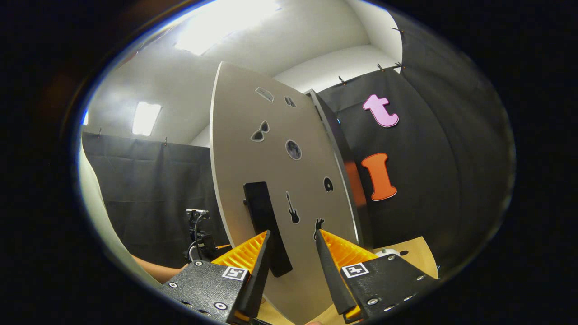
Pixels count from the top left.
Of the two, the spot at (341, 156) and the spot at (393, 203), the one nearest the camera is the spot at (341, 156).
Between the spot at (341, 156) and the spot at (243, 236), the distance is 397 mm.
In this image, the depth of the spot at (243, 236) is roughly 152 mm.
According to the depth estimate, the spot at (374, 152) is 860 mm from the camera.
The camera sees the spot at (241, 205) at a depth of 170 mm.
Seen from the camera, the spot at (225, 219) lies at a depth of 146 mm.
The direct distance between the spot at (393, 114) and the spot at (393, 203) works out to 721 mm.
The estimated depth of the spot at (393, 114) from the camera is 805 mm.
